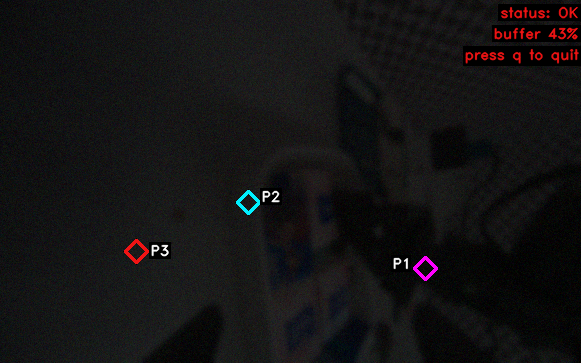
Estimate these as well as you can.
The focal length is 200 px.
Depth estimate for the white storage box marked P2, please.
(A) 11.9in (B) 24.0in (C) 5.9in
C
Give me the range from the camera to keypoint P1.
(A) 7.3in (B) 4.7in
A
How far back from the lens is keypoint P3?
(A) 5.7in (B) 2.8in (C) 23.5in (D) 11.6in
A
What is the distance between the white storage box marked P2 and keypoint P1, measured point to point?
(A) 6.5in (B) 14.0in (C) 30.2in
A
